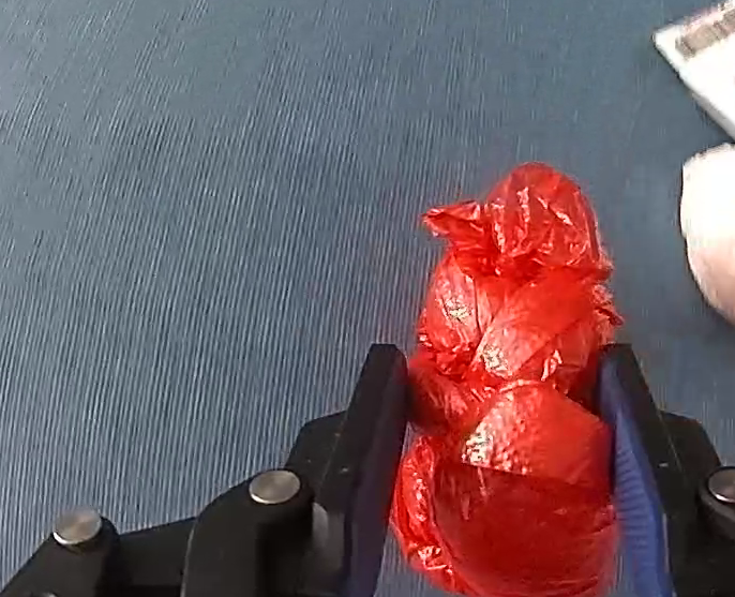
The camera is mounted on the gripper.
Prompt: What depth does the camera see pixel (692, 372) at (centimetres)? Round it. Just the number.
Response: 17

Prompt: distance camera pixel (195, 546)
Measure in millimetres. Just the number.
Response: 74

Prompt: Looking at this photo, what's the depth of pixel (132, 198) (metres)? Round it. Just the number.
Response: 0.16

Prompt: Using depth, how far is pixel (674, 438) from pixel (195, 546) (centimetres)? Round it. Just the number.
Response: 7

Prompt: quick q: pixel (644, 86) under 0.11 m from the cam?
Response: no

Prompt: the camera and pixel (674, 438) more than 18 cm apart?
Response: no

